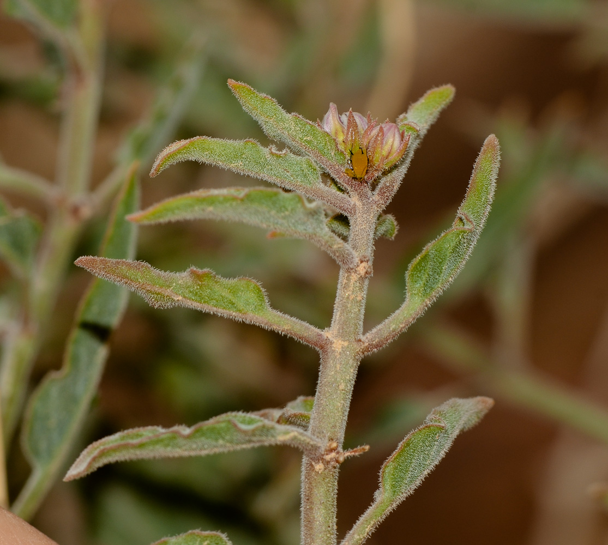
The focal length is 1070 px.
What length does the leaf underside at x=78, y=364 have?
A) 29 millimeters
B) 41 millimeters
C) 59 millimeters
A) 29 millimeters
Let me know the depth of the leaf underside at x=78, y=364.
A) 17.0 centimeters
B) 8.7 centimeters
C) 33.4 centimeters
B) 8.7 centimeters
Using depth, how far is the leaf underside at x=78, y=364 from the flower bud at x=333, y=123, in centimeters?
3.0 centimeters
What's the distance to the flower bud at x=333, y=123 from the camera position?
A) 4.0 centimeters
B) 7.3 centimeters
B) 7.3 centimeters
